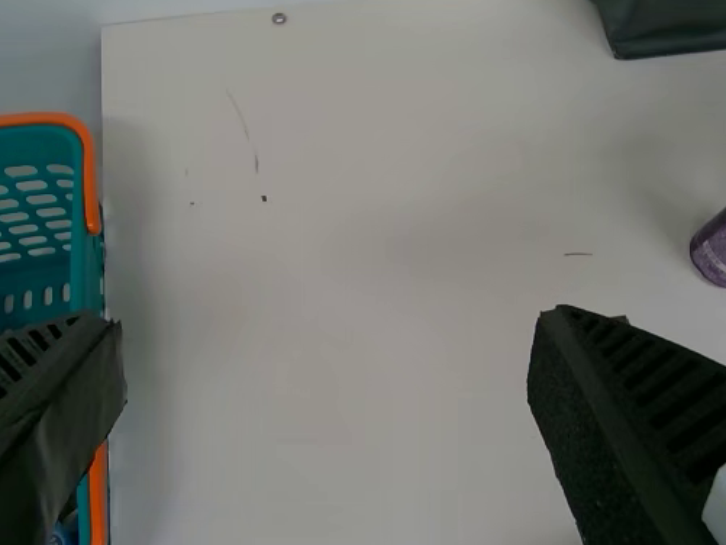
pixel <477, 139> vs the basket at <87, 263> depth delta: 12.1cm
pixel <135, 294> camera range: 42.5cm
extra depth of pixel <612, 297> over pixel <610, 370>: 34.2cm
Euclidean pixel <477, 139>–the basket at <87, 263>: 32.9cm
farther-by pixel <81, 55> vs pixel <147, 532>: 20.7cm
